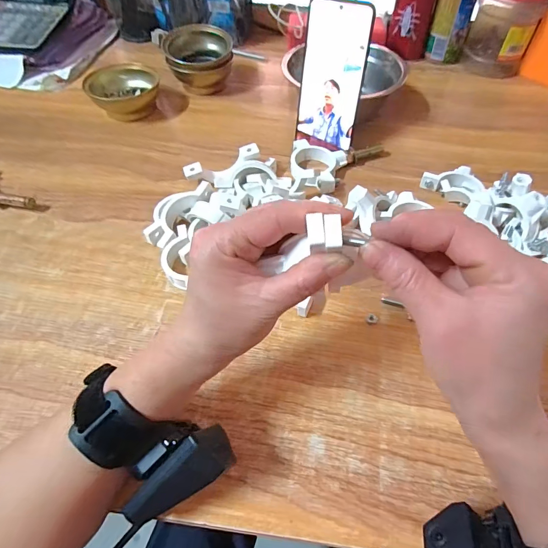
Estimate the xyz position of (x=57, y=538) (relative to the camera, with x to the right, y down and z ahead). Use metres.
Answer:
(-0.126, 0.156, 0.221)

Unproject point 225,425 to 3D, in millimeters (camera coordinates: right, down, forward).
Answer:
(-36, 118, 284)

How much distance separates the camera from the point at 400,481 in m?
0.25

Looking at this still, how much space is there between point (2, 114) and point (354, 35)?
0.50 meters

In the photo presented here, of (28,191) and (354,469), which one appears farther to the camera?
(28,191)

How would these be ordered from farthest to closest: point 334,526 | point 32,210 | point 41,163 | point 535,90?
point 535,90, point 41,163, point 32,210, point 334,526

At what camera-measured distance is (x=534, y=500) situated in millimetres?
160

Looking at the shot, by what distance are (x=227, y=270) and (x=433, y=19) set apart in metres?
0.66

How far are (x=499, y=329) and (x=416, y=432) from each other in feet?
0.54

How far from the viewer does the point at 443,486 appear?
24.7 cm

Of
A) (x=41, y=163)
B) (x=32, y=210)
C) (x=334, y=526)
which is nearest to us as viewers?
(x=334, y=526)

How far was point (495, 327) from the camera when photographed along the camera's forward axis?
0.14m

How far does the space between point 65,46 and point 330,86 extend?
474mm

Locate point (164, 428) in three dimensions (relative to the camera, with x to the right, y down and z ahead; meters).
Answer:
(-0.067, 0.096, 0.230)

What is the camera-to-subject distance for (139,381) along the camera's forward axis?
0.22m

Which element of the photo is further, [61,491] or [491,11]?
[491,11]

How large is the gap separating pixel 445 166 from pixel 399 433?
35.1 centimetres

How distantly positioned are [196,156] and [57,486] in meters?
0.39

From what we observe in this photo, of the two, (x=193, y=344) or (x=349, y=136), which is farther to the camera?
(x=349, y=136)

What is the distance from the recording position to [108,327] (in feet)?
1.14

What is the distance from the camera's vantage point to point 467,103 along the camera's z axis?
57.7 cm

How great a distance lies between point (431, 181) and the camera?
431 millimetres

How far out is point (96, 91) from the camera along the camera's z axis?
0.56 metres
